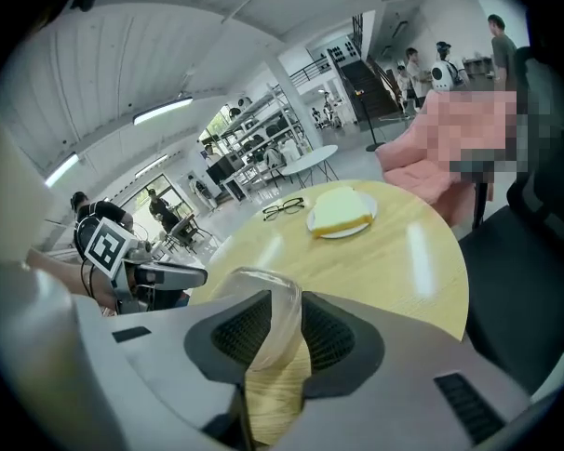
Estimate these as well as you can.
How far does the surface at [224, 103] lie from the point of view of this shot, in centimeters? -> Roughly 309.8 centimeters.
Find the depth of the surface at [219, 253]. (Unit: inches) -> Maybe 17.7 inches.
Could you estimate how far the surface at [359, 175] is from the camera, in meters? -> Around 1.800 meters.
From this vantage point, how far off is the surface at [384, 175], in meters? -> Approximately 0.745 meters.
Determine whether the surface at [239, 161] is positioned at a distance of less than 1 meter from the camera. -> No.
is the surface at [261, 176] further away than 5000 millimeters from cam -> No.
